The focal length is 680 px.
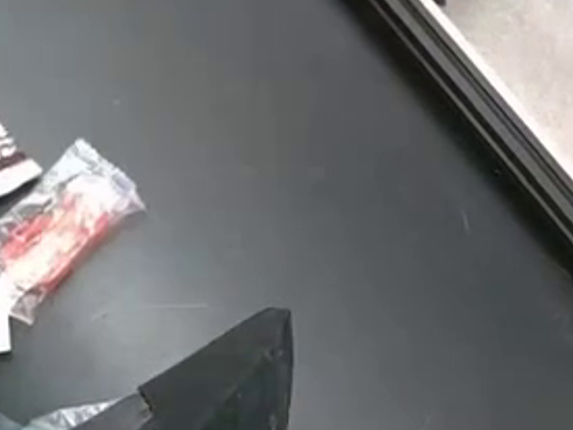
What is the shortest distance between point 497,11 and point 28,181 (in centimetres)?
152.1

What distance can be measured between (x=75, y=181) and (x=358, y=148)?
131 millimetres

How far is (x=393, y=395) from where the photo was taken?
290mm

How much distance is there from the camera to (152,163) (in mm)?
309

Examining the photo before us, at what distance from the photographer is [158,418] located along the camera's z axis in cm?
7.0

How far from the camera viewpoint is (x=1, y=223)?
0.906ft

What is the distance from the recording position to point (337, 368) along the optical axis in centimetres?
28.9

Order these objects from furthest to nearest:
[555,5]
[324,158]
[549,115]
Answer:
1. [555,5]
2. [549,115]
3. [324,158]

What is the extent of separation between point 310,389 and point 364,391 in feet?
0.08

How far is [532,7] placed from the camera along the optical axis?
1635 mm

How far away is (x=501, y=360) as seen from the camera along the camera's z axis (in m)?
0.31

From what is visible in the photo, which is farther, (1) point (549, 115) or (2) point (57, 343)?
(1) point (549, 115)

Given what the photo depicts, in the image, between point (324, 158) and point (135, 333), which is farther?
point (324, 158)

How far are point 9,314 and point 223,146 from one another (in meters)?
0.11

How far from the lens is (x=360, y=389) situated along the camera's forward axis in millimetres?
288

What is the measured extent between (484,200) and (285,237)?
11.0 cm

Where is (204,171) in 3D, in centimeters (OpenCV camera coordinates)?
(-3.5, -2.0, 31.3)

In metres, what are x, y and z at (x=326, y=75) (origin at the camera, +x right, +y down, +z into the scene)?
(0.022, -0.072, 0.352)

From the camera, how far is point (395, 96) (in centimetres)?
35.7

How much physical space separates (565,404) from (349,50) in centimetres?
21.1

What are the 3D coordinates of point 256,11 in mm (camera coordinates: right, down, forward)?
(-14, -106, 359)

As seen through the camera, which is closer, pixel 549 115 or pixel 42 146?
pixel 42 146

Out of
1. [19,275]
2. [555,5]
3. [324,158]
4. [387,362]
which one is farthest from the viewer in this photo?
[555,5]
